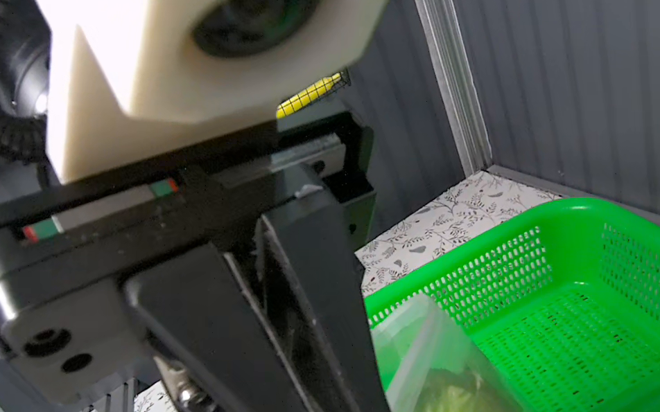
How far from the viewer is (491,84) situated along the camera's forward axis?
0.813m

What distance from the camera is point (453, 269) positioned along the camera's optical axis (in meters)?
0.510

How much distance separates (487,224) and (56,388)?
0.668 meters

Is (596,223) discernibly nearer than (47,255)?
No

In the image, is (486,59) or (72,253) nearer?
(72,253)

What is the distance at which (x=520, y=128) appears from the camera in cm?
79.1

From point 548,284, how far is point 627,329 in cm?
10.7

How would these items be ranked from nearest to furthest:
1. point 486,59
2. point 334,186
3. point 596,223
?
1. point 334,186
2. point 596,223
3. point 486,59

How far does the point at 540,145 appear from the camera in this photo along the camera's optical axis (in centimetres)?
76.0

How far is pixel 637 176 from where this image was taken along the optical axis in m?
0.592

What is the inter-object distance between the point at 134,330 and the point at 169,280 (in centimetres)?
2.0

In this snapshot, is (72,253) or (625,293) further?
(625,293)

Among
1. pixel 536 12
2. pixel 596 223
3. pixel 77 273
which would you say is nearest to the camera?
pixel 77 273

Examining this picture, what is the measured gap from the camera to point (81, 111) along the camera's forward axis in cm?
8.8

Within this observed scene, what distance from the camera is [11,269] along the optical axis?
0.099 meters

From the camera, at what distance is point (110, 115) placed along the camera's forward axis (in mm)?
94

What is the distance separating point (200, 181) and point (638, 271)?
45.8cm

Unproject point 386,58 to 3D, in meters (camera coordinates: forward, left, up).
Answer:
(0.831, -0.103, 0.230)

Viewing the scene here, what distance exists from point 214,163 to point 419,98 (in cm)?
79.1

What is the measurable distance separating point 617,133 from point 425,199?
1.288 ft

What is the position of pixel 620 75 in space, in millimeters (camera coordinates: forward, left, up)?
(554, -361, 152)

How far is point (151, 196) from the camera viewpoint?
0.372 feet

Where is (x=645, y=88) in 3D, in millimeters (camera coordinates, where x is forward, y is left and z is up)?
(526, -377, 132)
